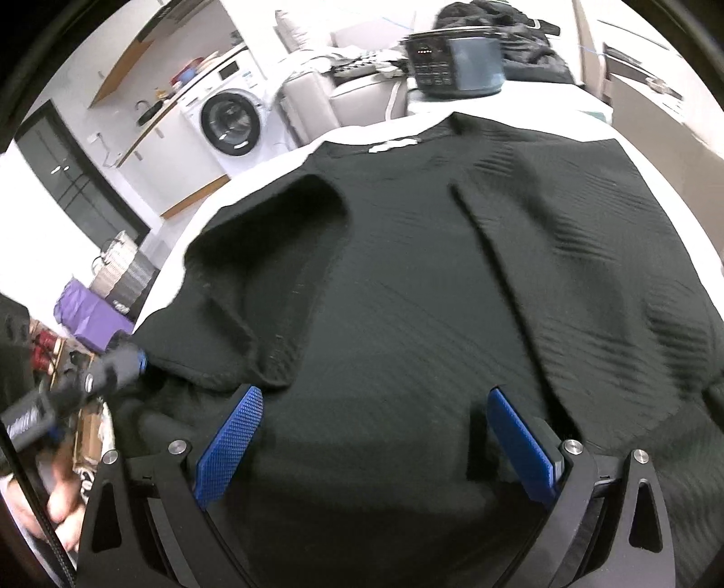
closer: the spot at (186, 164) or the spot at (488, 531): The spot at (488, 531).
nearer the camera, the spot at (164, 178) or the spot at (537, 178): The spot at (537, 178).
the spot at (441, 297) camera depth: 170 millimeters.
